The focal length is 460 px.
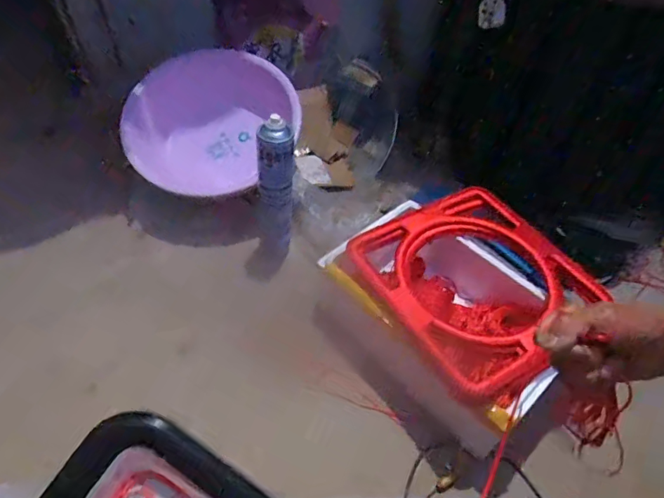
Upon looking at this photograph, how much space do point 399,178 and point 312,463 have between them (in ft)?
2.452

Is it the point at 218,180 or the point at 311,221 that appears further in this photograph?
the point at 218,180

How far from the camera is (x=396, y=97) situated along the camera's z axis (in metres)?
1.059

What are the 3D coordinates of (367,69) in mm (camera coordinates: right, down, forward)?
(82, -418, 1071)

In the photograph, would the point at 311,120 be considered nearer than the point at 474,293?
No

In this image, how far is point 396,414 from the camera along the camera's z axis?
796 millimetres

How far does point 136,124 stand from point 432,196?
0.770 m

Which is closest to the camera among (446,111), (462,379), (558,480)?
(462,379)

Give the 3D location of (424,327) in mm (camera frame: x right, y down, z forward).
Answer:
(141, 120, 707)

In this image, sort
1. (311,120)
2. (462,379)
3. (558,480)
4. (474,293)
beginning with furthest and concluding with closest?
(311,120) > (474,293) > (558,480) > (462,379)

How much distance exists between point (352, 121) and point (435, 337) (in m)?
0.651

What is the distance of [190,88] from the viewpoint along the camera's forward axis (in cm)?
109.4

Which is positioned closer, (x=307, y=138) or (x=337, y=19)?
(x=337, y=19)

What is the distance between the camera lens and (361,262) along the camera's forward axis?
78.9 centimetres

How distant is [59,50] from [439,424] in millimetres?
965

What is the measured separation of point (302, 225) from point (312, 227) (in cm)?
2.2

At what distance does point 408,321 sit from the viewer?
0.715 metres

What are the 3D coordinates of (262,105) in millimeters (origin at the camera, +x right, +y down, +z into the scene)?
(-168, -348, 1121)

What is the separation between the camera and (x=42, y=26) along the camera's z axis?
0.848 m

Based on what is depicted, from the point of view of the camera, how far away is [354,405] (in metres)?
0.828

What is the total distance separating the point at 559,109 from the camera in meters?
0.913

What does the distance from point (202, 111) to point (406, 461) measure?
2.936 ft

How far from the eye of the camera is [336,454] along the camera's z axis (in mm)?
824
